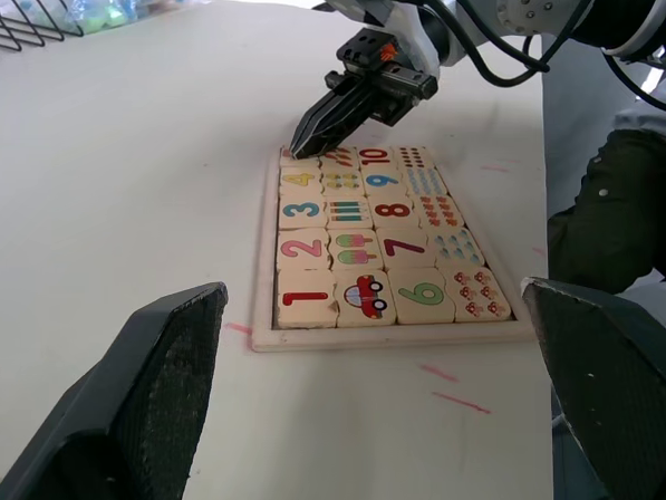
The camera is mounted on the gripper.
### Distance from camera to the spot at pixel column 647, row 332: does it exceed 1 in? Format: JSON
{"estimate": true}

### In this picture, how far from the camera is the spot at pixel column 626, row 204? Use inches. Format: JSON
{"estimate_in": 33.1}

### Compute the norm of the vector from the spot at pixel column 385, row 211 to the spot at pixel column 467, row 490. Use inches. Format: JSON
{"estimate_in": 6.4}

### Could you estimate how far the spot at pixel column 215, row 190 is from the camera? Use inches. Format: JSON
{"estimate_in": 11.3}

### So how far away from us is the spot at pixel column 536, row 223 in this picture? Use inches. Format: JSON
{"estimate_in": 10.8}

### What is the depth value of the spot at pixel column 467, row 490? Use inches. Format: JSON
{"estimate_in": 5.7}

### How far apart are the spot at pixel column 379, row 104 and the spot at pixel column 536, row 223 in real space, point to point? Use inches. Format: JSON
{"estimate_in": 5.4}

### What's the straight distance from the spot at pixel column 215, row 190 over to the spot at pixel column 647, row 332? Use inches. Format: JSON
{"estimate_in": 10.1}

